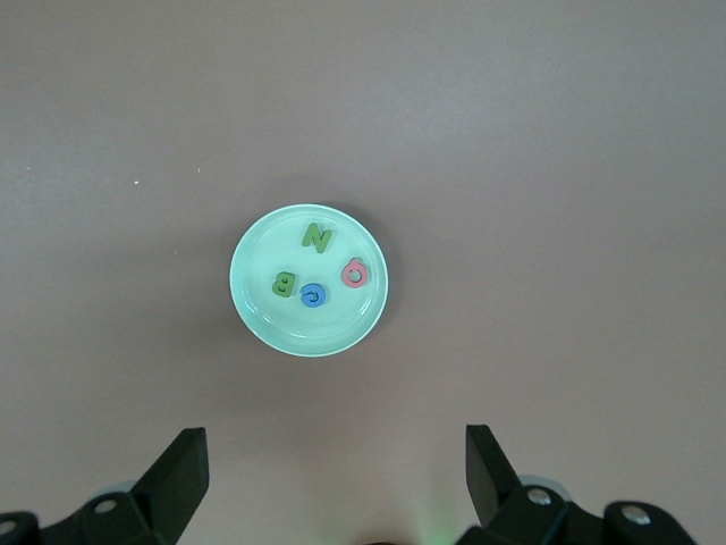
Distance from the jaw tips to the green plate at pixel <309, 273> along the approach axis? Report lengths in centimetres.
Around 41.2 cm forward.

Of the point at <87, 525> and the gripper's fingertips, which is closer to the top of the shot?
The gripper's fingertips are nearer the top of the shot than the point at <87, 525>.

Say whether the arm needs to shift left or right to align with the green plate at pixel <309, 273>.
left

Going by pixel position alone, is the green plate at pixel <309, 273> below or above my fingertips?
The green plate at pixel <309, 273> appears above the fingertips in the image.

